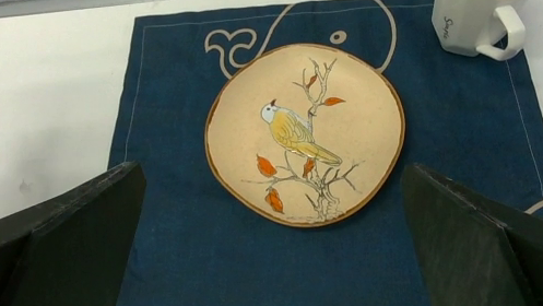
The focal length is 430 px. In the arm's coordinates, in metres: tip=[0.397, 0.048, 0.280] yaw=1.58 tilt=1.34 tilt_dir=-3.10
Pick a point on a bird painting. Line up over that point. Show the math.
Bird painting: at (303, 133)
Where the gripper would land: (319, 274)
Gap right in the picture ≈ -0.010 m
Gap up in the picture ≈ 0.137 m
Picture right, in the arm's axes = (cos(yaw), sin(yaw)) = (cos(1.58), sin(1.58)) = (-0.009, 1.000)
Picture up, in the arm's axes = (-sin(yaw), cos(yaw)) = (-1.000, -0.009)
Move = gap right × picture right + gap up × picture up = -0.010 × (-0.009, 1.000) + 0.137 × (-1.000, -0.009) = (-0.137, -0.011) m
New position = tip + move = (0.397, 0.048) + (-0.137, -0.011) = (0.260, 0.037) m
Length of the move = √((-0.137)² + (-0.011)²) = 0.137 m
Already lined up (within 0.02 m)? 0.137 ≥ 0.02, so no
